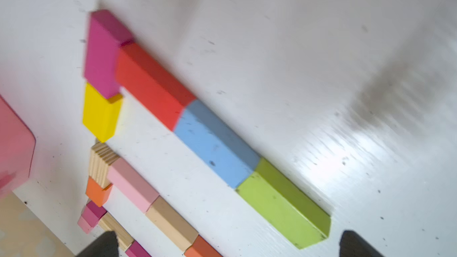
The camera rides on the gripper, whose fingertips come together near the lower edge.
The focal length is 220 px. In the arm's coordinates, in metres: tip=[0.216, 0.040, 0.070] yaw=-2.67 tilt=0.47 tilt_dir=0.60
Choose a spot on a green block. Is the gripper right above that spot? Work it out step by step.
Green block: at (266, 190)
Spot straight below the gripper: (273, 153)
Offset right in the image ~ 0.002 m
Offset up in the image ~ -0.018 m
Image right, in the arm's axes = (cos(yaw), sin(yaw)) = (cos(-2.67), sin(-2.67)) = (-0.891, -0.454)
Image up, in the arm's axes = (-sin(yaw), cos(yaw)) = (0.454, -0.891)
Move = offset right * image right + offset up * image up = 0.002 * (-0.891, -0.454) + (-0.018) * (0.454, -0.891) = (-0.010, 0.015) m
New position = tip + move = (0.216, 0.040) + (-0.010, 0.015) = (0.206, 0.055) m
Distance to move = sqrt((-0.010)**2 + 0.015**2) = 0.018 m
Lined up (within 0.02 m)? 0.018 < 0.02, so yes
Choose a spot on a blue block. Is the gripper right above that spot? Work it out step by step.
Blue block: at (215, 143)
Spot straight below the gripper: (273, 153)
Offset right in the image ~ -0.034 m
Offset up in the image ~ 0.005 m
Image right, in the arm's axes = (cos(yaw), sin(yaw)) = (cos(-2.67), sin(-2.67)) = (-0.891, -0.454)
Image up, in the arm's axes = (-sin(yaw), cos(yaw)) = (0.454, -0.891)
Move = offset right * image right + offset up * image up = -0.034 * (-0.891, -0.454) + 0.005 * (0.454, -0.891) = (0.033, 0.011) m
New position = tip + move = (0.216, 0.040) + (0.033, 0.011) = (0.249, 0.051) m
Distance to move = sqrt(0.033**2 + 0.011**2) = 0.035 m
Lined up (within 0.02 m)? 0.035 >= 0.02, so no
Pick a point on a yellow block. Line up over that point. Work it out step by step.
Yellow block: at (102, 109)
Spot straight below the gripper: (273, 153)
Offset right in the image ~ -0.145 m
Offset up in the image ~ 0.002 m
Image right, in the arm's axes = (cos(yaw), sin(yaw)) = (cos(-2.67), sin(-2.67)) = (-0.891, -0.454)
Image up, in the arm's axes = (-sin(yaw), cos(yaw)) = (0.454, -0.891)
Move = offset right * image right + offset up * image up = -0.145 * (-0.891, -0.454) + 0.002 * (0.454, -0.891) = (0.130, 0.064) m
New position = tip + move = (0.216, 0.040) + (0.130, 0.064) = (0.346, 0.104) m
Distance to move = sqrt(0.130**2 + 0.064**2) = 0.145 m
Already lined up (within 0.02 m)? 0.145 >= 0.02, so no
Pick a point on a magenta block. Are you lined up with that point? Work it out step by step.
Magenta block: at (108, 34)
Spot straight below the gripper: (273, 153)
Offset right in the image ~ -0.113 m
Offset up in the image ~ 0.062 m
Image right, in the arm's axes = (cos(yaw), sin(yaw)) = (cos(-2.67), sin(-2.67)) = (-0.891, -0.454)
Image up, in the arm's axes = (-sin(yaw), cos(yaw)) = (0.454, -0.891)
Move = offset right * image right + offset up * image up = -0.113 * (-0.891, -0.454) + 0.062 * (0.454, -0.891) = (0.129, -0.004) m
New position = tip + move = (0.216, 0.040) + (0.129, -0.004) = (0.345, 0.036) m
Distance to move = sqrt(0.129**2 + (-0.004)**2) = 0.129 m
Lined up (within 0.02 m)? 0.129 >= 0.02, so no
